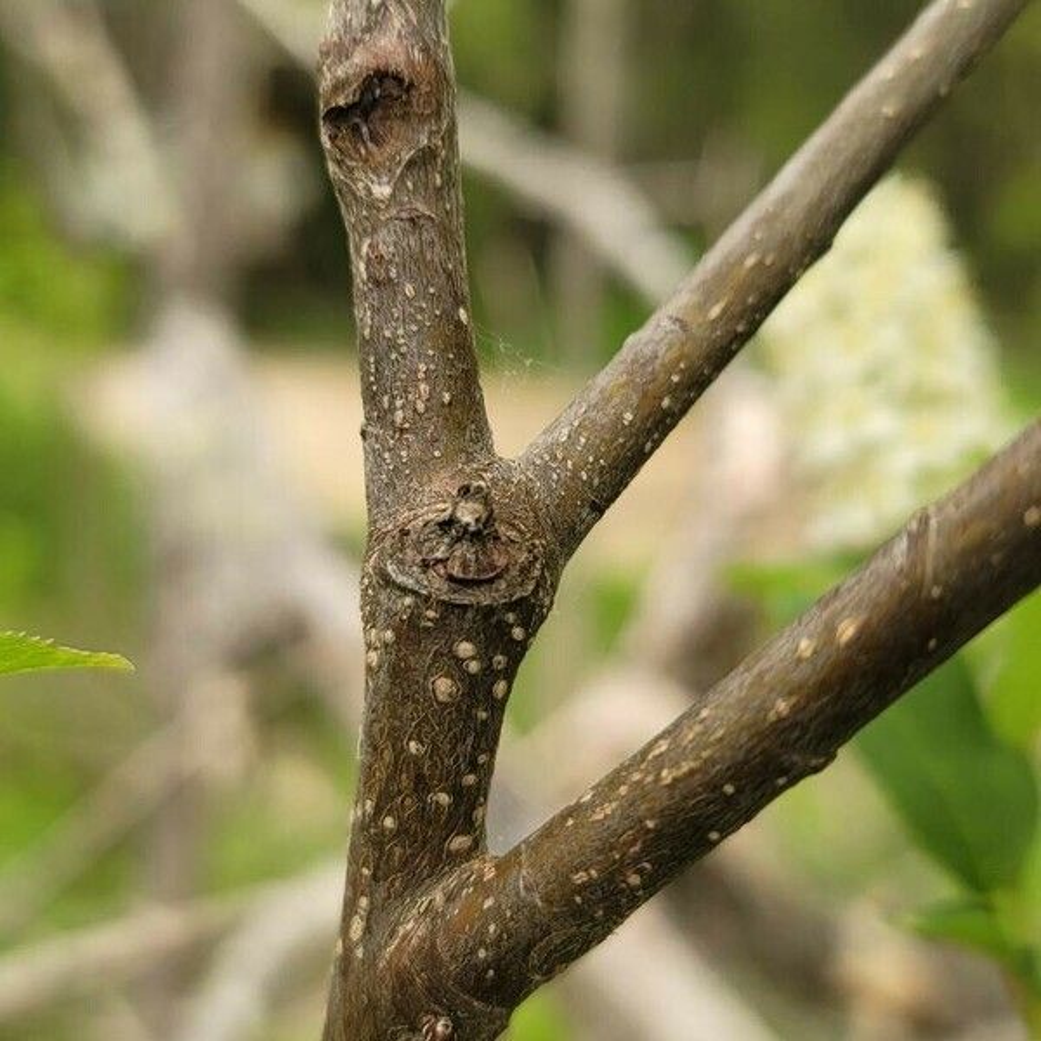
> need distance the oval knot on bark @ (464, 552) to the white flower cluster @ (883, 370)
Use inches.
11.1 in
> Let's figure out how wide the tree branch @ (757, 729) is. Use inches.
0.4 in
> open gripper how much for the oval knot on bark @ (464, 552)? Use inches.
0.4 in
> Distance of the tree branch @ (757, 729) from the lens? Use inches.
7.4 in
